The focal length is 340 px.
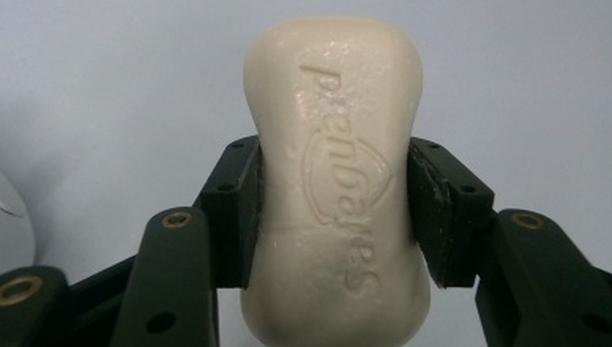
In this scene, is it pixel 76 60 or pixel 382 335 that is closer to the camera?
pixel 382 335

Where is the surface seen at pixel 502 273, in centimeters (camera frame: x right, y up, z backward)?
(3.8, -1.9, -6.6)

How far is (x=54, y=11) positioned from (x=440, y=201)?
9.86 inches

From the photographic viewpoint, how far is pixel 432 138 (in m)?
0.20

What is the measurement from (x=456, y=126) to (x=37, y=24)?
0.26 m

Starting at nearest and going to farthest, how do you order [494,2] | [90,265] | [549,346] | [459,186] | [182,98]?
[549,346] → [459,186] → [90,265] → [182,98] → [494,2]

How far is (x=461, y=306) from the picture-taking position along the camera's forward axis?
18.1cm

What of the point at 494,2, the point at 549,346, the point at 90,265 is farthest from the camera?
the point at 494,2

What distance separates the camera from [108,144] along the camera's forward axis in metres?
0.19

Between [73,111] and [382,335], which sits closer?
[382,335]

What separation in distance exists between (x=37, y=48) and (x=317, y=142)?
21.6cm

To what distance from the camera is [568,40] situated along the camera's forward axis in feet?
0.71

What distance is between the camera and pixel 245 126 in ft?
0.65

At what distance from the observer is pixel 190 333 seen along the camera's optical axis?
0.05m

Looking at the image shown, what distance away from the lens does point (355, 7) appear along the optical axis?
216 mm

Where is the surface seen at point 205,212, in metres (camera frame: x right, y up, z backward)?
(-0.021, -0.008, -0.073)

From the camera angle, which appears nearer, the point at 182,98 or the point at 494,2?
the point at 182,98

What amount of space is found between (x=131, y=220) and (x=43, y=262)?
4.8 centimetres

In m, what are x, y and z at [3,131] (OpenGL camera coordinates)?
(-0.168, 0.023, -0.190)

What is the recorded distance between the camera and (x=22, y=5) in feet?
0.68

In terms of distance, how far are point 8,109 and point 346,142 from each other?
0.21 meters

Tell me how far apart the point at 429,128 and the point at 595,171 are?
103mm

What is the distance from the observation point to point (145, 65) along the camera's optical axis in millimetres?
203
